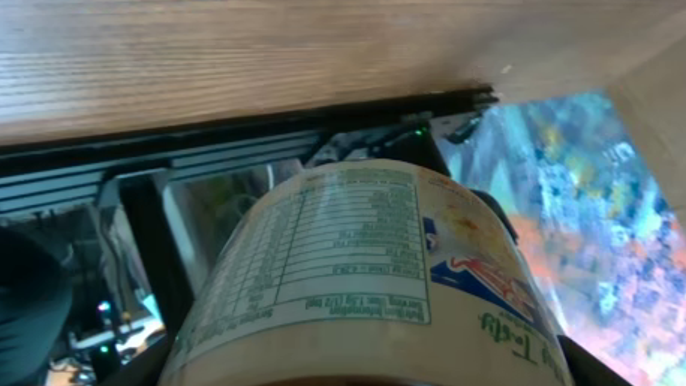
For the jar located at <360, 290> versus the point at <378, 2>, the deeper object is the point at <378, 2>.
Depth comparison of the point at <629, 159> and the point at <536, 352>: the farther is the point at <629, 159>.
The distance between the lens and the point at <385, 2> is 292 mm.
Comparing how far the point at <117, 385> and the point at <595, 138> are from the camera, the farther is the point at <595, 138>.
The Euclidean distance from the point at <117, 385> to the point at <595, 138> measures 967 mm.
